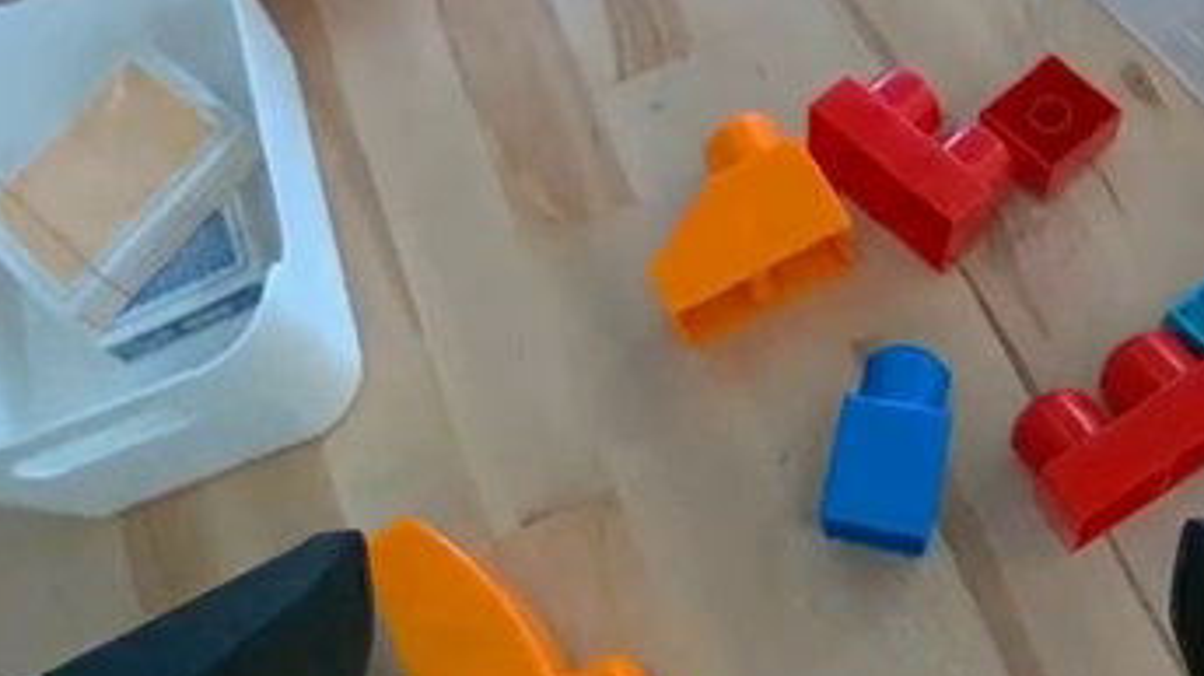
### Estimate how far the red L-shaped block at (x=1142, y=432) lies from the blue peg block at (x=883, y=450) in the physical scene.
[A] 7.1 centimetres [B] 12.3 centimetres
A

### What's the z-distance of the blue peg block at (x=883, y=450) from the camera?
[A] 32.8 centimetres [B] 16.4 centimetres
A

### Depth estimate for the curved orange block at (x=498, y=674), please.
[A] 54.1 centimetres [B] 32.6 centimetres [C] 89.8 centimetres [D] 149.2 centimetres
B

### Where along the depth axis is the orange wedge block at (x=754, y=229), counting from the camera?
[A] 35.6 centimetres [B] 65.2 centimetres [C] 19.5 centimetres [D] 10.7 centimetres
A

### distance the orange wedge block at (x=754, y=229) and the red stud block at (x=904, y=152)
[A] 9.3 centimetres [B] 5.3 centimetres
B

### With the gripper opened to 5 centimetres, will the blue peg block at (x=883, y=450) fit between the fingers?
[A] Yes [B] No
A

